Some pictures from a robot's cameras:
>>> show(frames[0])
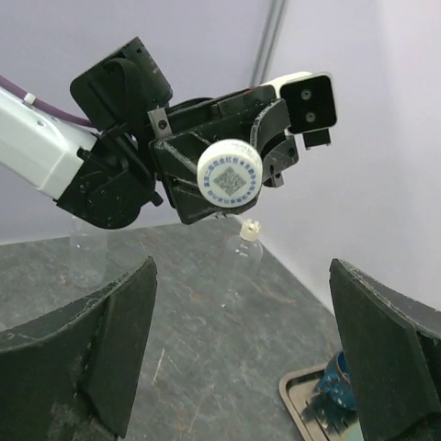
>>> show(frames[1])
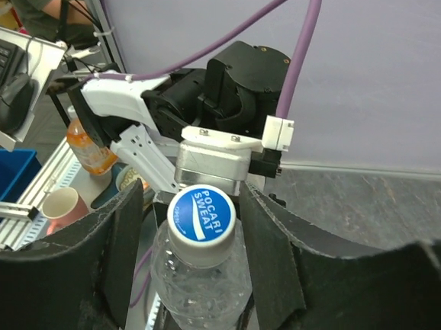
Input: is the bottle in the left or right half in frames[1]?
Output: Left
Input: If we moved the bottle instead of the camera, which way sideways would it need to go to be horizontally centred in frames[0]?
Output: Right
